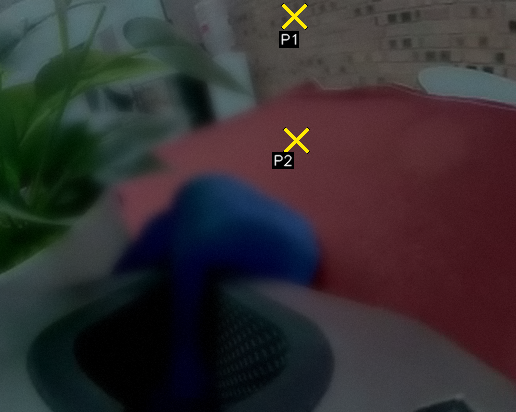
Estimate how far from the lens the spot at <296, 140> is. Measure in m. 0.31 m.
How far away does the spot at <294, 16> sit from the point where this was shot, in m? 1.38 m.
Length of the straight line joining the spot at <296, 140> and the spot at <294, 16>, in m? 1.64 m.
